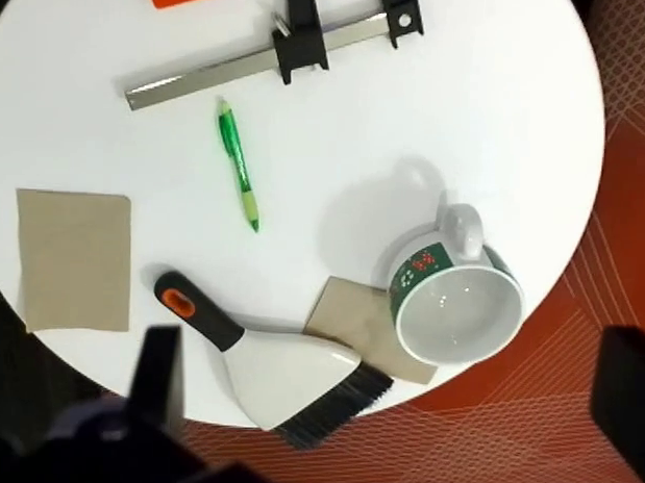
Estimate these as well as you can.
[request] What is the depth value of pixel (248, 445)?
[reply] 51.0 in
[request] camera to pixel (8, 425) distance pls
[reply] 72.7 in
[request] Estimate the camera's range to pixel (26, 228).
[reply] 27.9 in
